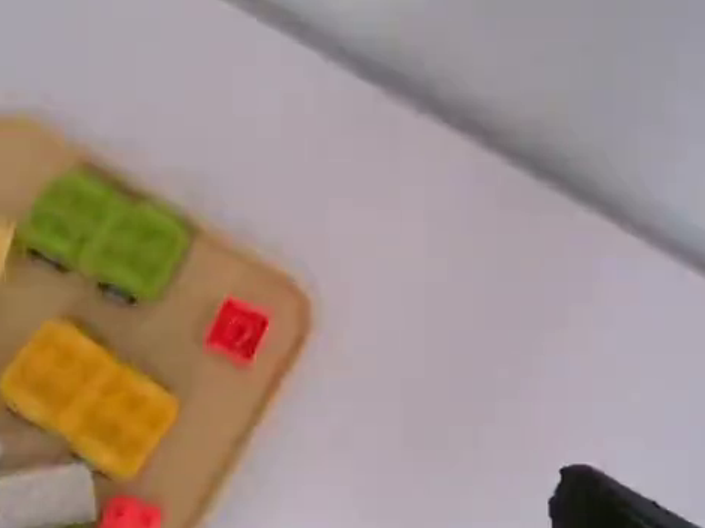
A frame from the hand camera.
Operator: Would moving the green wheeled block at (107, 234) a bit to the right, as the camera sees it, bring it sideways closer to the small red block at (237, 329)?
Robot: yes
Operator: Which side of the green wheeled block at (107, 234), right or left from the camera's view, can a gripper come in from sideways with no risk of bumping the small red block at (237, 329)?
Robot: left
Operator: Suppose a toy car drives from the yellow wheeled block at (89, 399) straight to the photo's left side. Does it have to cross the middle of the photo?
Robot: no
